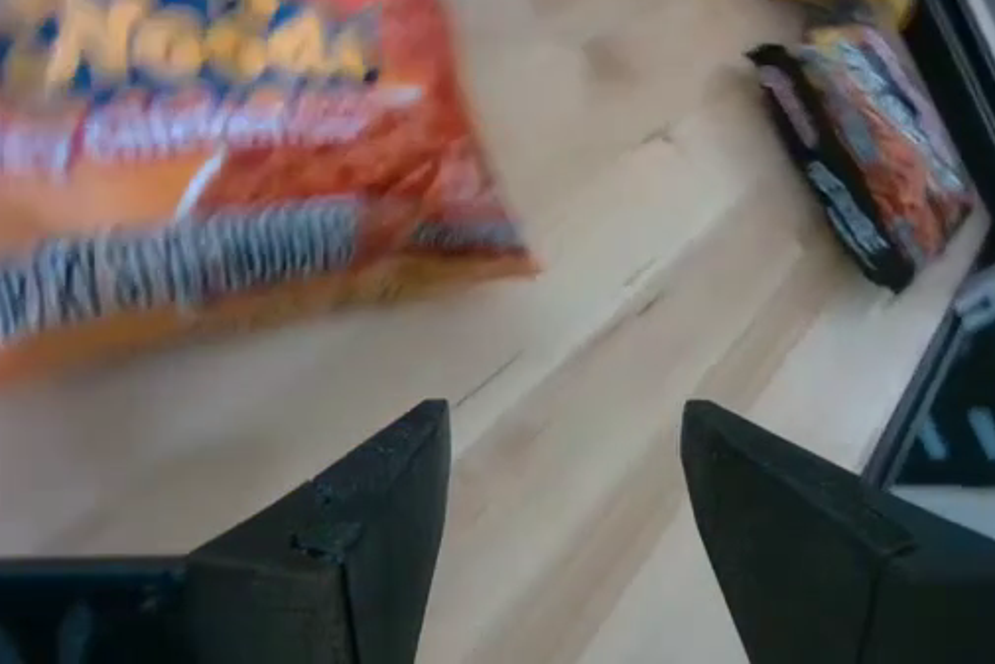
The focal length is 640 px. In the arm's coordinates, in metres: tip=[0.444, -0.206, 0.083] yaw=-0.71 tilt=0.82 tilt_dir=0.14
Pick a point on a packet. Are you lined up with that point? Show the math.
Packet: pixel (170, 152)
Going straight down, the gripper lands at: (378, 440)
Offset right in the picture ≈ -0.062 m
Offset up in the picture ≈ 0.052 m
Picture right, in the arm's axes = (cos(yaw), sin(yaw)) = (cos(-0.71), sin(-0.71)) = (0.758, -0.652)
Picture up, in the arm's axes = (-sin(yaw), cos(yaw)) = (0.652, 0.758)
Move = offset right · picture right + offset up · picture up = -0.062 · (0.758, -0.652) + 0.052 · (0.652, 0.758) = (-0.013, 0.080) m
Goal = tip + move = (0.444, -0.206) + (-0.013, 0.080) = (0.431, -0.126) m
Length of the move = √((-0.013)² + 0.080²) = 0.081 m
Lined up (within 0.02 m)? 0.081 ≥ 0.02, so no
